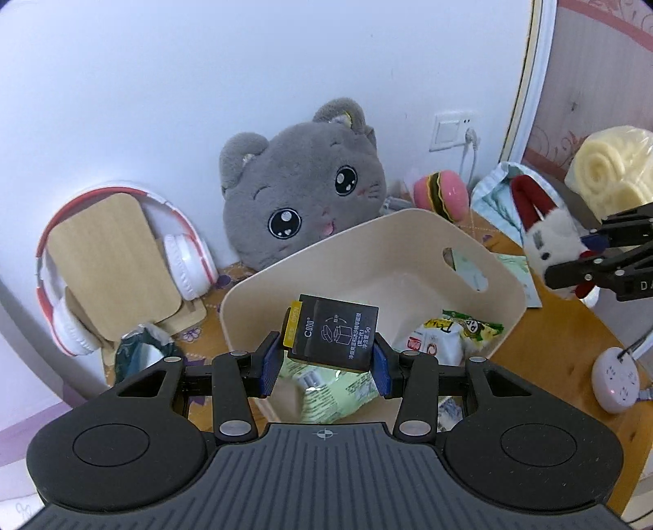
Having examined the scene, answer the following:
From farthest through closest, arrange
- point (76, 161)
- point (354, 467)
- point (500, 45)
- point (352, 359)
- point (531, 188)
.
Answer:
1. point (500, 45)
2. point (76, 161)
3. point (531, 188)
4. point (352, 359)
5. point (354, 467)

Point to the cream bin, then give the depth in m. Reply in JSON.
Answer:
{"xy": [408, 232], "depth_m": 0.396}

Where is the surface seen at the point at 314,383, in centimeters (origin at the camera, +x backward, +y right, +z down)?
(-27.0, -1.0, 10.8)

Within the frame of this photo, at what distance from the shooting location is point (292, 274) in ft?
1.082

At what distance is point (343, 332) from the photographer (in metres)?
0.129

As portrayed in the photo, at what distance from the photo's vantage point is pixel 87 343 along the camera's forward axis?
0.944 feet

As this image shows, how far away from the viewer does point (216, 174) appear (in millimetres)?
358

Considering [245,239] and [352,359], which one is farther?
[245,239]

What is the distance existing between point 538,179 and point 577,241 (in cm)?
56.4

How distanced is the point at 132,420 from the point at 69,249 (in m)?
0.322

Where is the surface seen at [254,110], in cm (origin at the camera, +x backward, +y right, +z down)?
(-33.2, -8.7, -19.3)

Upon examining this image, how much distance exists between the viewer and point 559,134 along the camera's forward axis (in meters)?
0.600

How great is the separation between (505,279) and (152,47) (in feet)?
1.526

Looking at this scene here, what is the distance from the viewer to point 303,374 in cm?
27.4

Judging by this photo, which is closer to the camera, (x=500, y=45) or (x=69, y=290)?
(x=69, y=290)

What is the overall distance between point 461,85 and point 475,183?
302mm

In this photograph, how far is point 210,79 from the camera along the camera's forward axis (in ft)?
0.908

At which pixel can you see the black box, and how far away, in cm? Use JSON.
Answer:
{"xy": [333, 332], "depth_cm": 12.9}

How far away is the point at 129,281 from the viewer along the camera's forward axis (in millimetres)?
317
